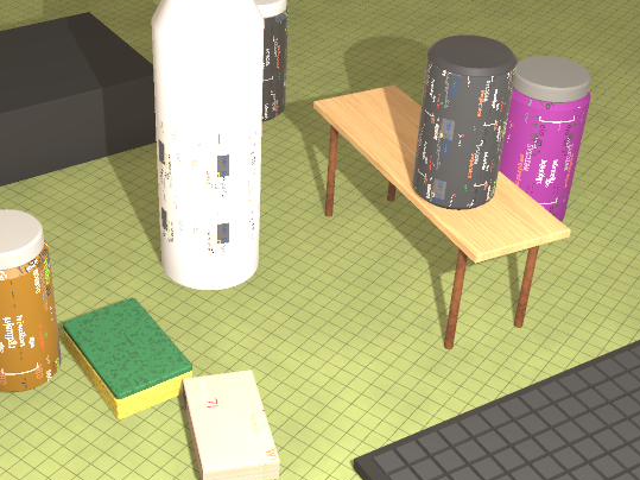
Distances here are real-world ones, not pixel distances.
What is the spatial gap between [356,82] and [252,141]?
42.8 cm

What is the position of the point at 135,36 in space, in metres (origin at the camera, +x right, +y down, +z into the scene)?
(-0.234, -0.260, 1.347)

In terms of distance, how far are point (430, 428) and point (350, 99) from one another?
34.1 cm

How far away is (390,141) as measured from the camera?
92.8cm

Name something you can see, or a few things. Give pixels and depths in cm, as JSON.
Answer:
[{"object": "keyboard", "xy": [575, 444], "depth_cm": 77.5}, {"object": "sponge", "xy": [127, 357], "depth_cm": 81.0}, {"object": "jar", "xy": [10, 300], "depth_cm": 75.2}, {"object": "box", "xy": [229, 430], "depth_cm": 76.2}]

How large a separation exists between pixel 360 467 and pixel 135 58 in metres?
0.551

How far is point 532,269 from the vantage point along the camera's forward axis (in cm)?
87.2

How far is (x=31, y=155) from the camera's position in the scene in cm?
104.6

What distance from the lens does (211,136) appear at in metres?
0.838

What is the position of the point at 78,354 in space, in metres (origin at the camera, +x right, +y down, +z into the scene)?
(-0.189, 0.090, 0.826)

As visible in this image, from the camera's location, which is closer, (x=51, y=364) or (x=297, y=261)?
(x=51, y=364)

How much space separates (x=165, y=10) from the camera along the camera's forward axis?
804 mm

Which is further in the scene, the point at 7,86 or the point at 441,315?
the point at 7,86

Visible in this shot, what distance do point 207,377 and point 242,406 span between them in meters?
0.042

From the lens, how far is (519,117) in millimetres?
962

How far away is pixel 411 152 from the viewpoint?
91.4 cm

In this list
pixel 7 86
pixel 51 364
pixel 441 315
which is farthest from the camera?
pixel 7 86

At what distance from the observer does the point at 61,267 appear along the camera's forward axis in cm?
94.1
